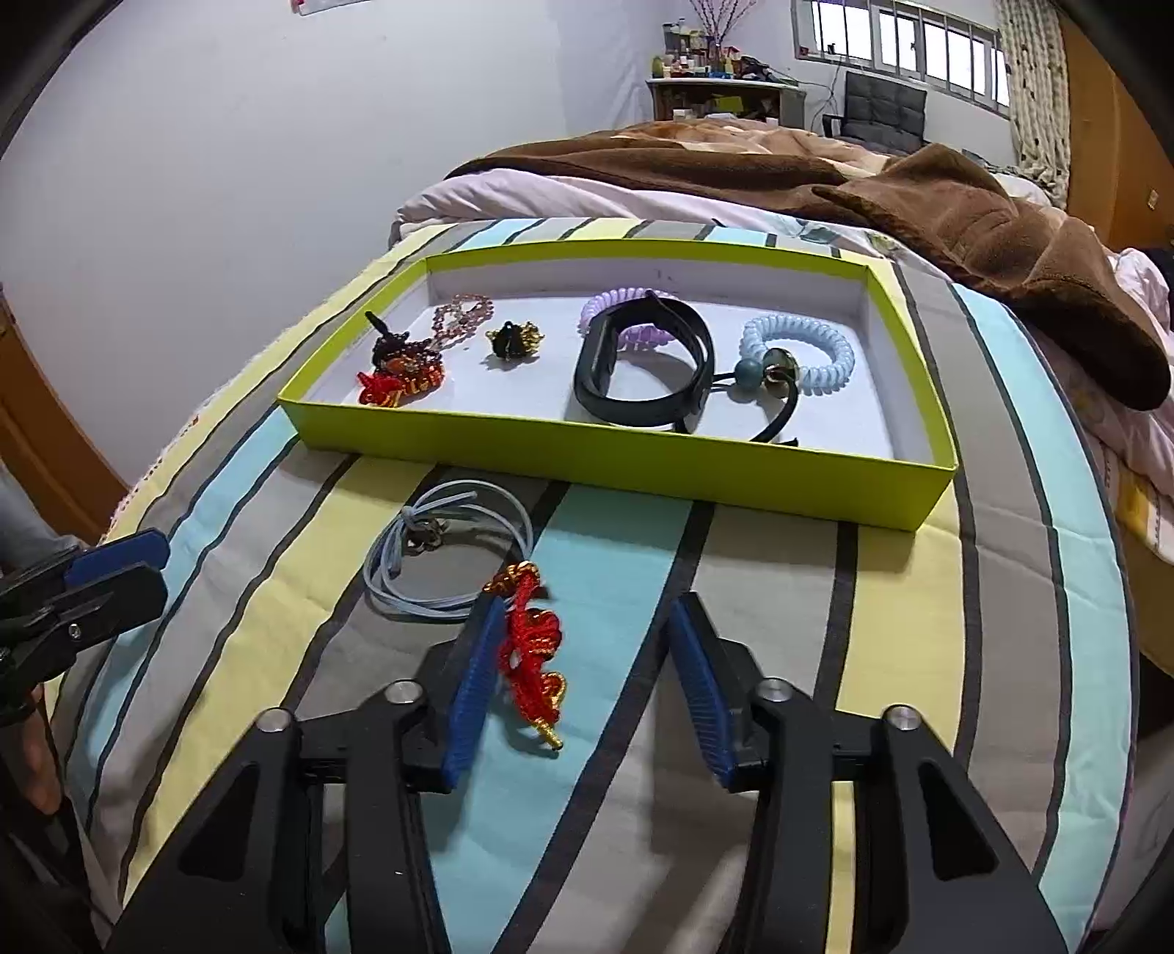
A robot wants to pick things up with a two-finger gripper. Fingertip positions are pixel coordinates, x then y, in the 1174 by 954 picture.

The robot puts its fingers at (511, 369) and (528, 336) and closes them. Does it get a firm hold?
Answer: Yes

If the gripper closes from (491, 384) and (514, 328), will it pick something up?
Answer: Yes

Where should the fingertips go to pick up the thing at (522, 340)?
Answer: [[475, 349], [566, 347]]

